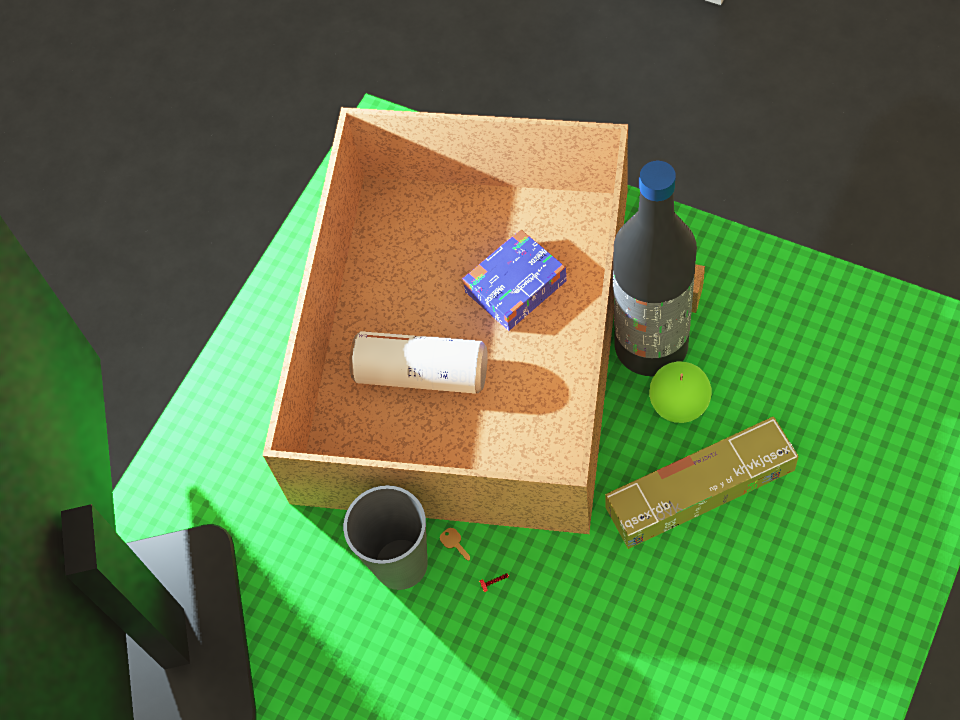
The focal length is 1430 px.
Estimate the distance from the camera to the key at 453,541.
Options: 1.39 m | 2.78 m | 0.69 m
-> 1.39 m
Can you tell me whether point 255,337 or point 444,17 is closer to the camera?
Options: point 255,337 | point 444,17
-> point 255,337
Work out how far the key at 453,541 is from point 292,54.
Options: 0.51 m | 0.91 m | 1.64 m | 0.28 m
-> 1.64 m
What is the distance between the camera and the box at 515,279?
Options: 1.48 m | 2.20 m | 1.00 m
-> 1.48 m
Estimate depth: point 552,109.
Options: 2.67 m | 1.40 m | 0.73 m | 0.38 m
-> 2.67 m
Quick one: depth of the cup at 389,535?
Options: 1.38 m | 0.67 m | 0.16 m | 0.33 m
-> 1.38 m
